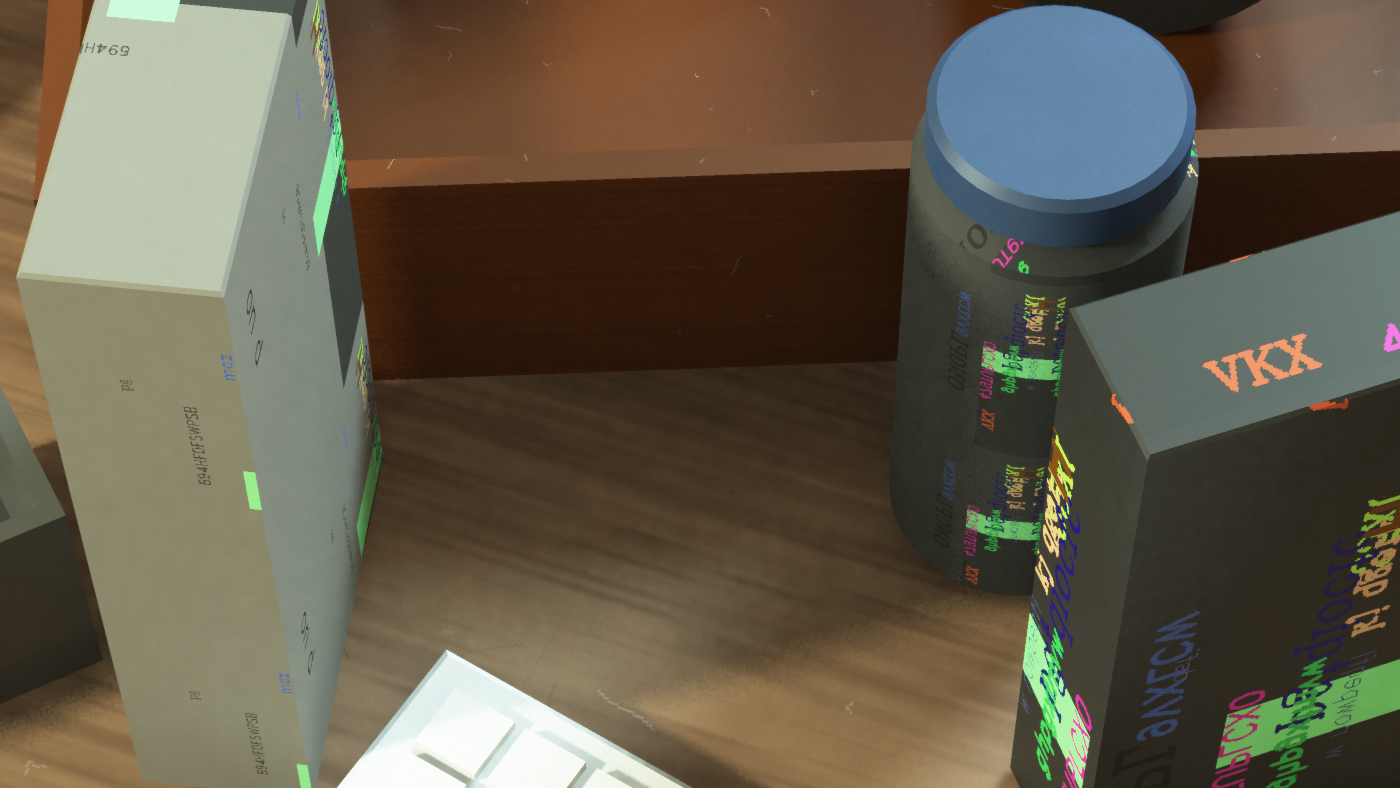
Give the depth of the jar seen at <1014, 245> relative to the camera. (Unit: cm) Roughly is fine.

roughly 77 centimeters

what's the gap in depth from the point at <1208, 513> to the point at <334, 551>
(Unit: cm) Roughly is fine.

roughly 13 centimeters

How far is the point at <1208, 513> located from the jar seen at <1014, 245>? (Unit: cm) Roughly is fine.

roughly 9 centimeters

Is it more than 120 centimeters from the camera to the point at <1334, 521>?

no

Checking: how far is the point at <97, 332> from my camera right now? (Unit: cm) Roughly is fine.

roughly 71 centimeters

